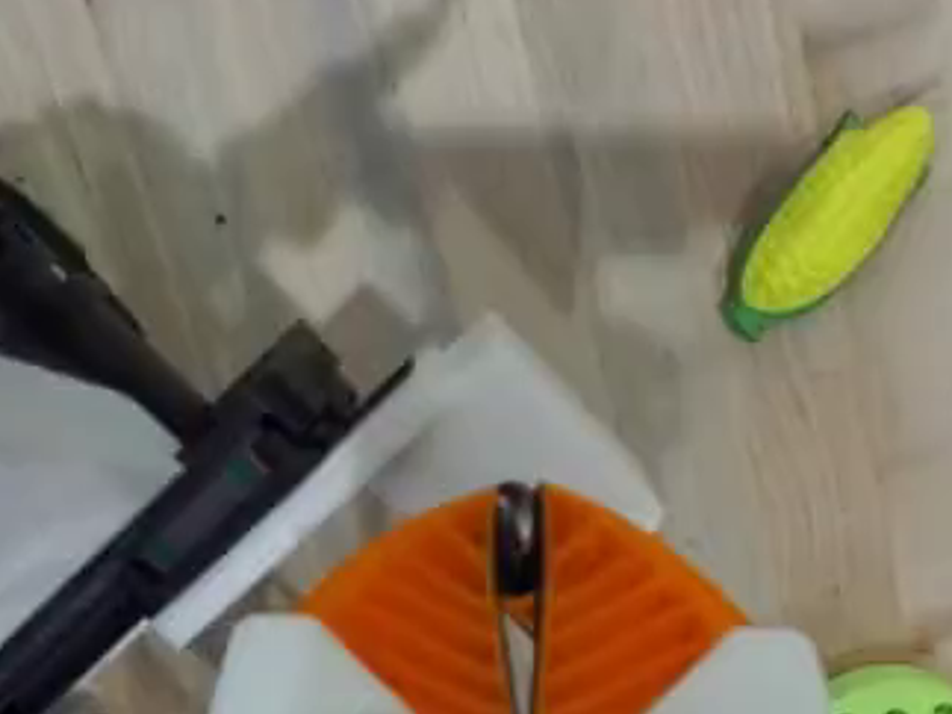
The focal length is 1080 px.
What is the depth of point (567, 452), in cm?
21.0
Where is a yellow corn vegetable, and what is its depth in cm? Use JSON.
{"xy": [832, 213], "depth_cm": 35.3}
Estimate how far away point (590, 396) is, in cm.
39.8
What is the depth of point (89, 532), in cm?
19.3
